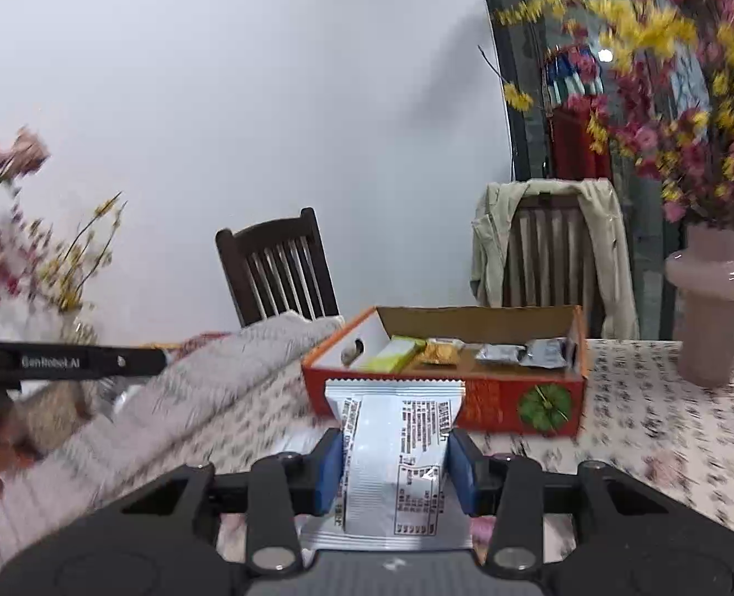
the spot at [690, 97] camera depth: 313 millimetres.
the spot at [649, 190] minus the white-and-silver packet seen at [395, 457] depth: 1489 millimetres.
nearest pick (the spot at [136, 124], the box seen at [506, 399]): The box seen at [506, 399].
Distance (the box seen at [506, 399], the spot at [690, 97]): 408 millimetres.
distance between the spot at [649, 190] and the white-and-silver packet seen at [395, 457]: 2098 millimetres.
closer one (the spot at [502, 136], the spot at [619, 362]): The spot at [619, 362].
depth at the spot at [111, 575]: 42 millimetres.
